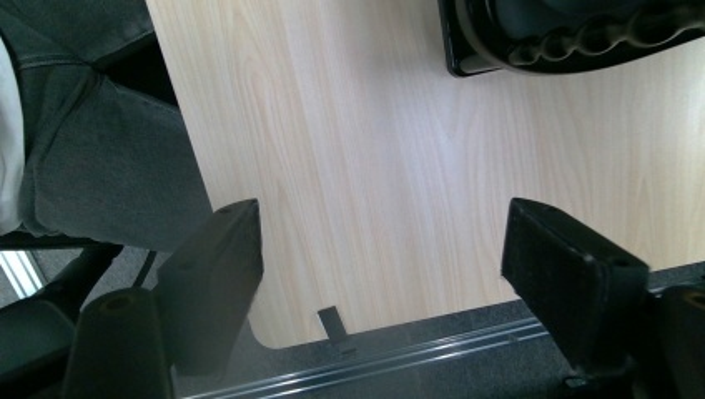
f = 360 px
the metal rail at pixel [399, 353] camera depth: 46.2 inches
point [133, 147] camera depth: 16.1 inches
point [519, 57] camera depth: 8.4 inches
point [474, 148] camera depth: 13.6 inches
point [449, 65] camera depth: 12.6 inches
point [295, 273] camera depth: 14.8 inches
